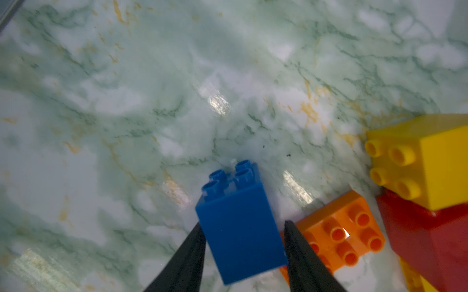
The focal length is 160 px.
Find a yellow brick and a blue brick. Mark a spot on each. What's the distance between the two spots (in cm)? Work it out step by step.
Yellow brick: pixel (416, 150), depth ≈ 7.5 cm
Blue brick: pixel (239, 228), depth ≈ 7.2 cm
Difference across the image ≈ 8.7 cm
Depth difference = 7.5 − 7.2 = 0.3 cm
Distance = √(difference across the image² + depth difference²) = √(8.7² + 0.3²) = 8.7 cm
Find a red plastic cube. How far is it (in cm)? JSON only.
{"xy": [428, 235], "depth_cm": 7.7}
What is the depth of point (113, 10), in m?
0.093
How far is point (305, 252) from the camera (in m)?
0.071
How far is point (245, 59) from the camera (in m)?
0.097
